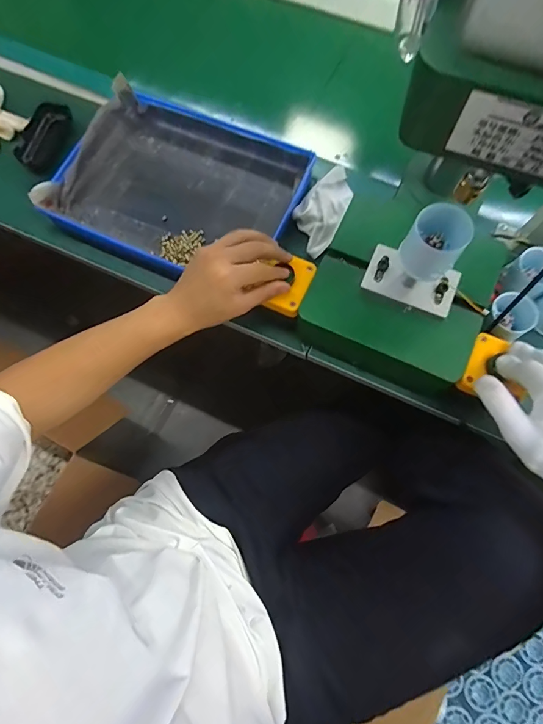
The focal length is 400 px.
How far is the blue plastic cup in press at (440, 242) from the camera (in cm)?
37.7
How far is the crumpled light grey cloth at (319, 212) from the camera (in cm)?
55.4
